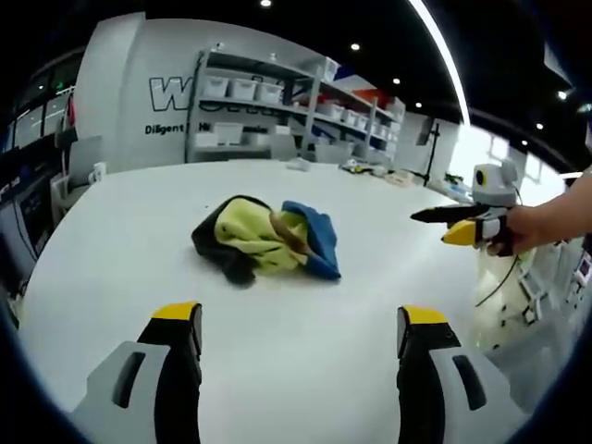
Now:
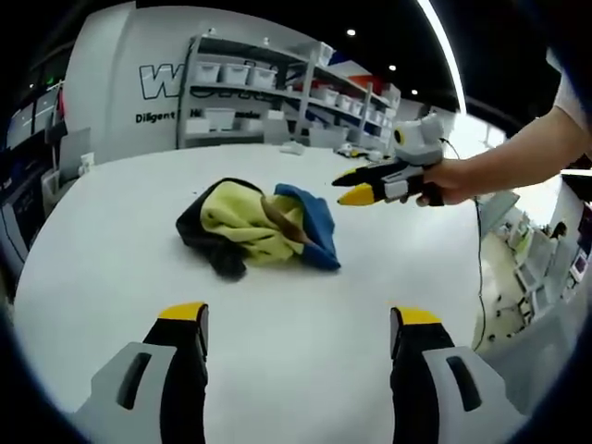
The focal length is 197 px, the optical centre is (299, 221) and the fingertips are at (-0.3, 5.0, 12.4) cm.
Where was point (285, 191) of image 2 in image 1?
[292, 208]
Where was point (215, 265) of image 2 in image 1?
[227, 274]
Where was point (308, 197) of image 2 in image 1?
[312, 213]
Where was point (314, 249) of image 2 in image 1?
[317, 260]
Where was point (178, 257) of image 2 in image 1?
[192, 266]
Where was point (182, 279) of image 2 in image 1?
[194, 286]
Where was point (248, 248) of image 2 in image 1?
[257, 259]
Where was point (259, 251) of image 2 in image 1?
[267, 261]
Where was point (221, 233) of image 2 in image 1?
[233, 245]
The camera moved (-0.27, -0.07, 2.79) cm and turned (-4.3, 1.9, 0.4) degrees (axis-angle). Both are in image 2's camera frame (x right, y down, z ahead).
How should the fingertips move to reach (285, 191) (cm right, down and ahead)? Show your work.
Match in image 1: (292, 208)
Lens distortion: small
With the camera's turn undone = (292, 208) rotated by (4.3, -1.9, -0.4) degrees = (285, 193)
Disparity in y = 193 - 191 = 2 px, too small to triangulate
Depth by eye ~ 31.8 cm
Right of the camera = (x - centre x) * depth / focal length = (285 - 299) * 31.8 / 197 = -2.3 cm
Down from the camera = (y - centre y) * depth / focal length = (191 - 221) * 31.8 / 197 = -4.8 cm
From the fingertips = (right, down, depth) - fingertips = (-2.3, -4.8, 31.8) - (-0.3, 5.0, 12.4) = (-2.0, -9.8, 19.4) cm
Would the fingertips close on that exact spot? no
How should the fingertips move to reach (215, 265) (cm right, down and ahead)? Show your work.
Match in image 1: (227, 274)
Lens distortion: small
With the camera's turn undone = (227, 274) rotated by (4.3, -1.9, -0.4) degrees = (221, 260)
Disparity in x = 221 - 215 = 6 px, too small to triangulate
Depth by eye ~ 22.3 cm
Right of the camera ~ -10.3 cm
Down from the camera ~ 5.5 cm
From the fingertips = (right, down, depth) - fingertips = (-10.3, 5.5, 22.3) - (-0.3, 5.0, 12.4) = (-10.0, 0.5, 9.9) cm
Would the fingertips close on that exact spot? no
